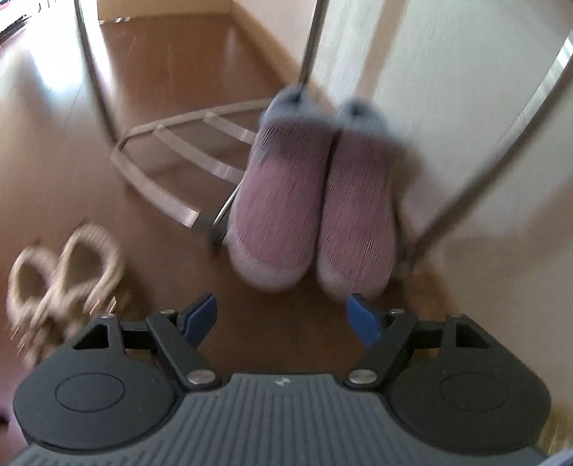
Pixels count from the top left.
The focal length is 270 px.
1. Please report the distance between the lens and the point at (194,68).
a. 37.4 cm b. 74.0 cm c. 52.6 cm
c.
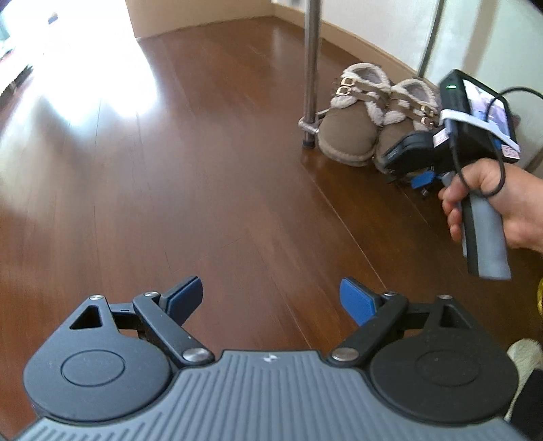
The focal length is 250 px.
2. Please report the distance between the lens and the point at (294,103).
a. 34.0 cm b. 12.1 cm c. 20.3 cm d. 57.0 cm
d.
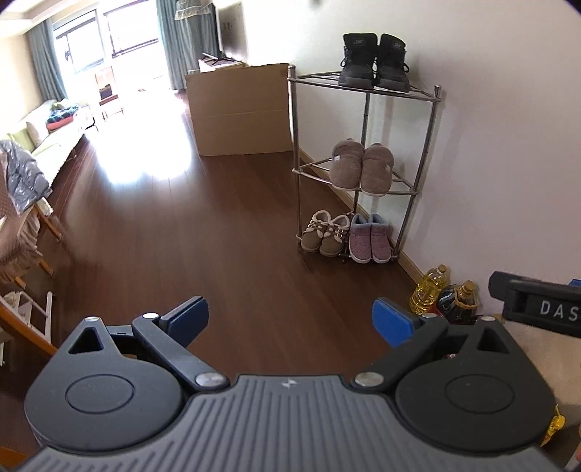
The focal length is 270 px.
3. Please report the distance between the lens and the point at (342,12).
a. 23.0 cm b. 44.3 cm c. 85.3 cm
c.
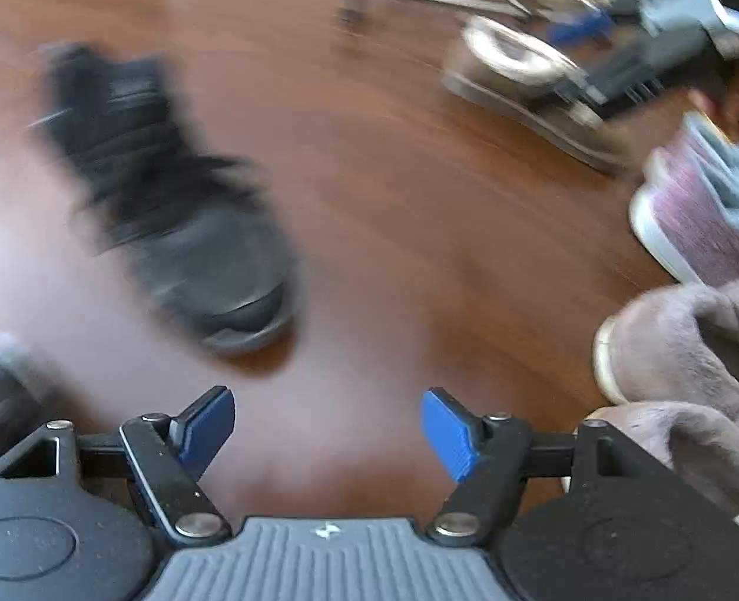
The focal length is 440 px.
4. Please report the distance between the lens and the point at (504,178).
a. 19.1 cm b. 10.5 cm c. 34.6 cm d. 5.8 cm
c.
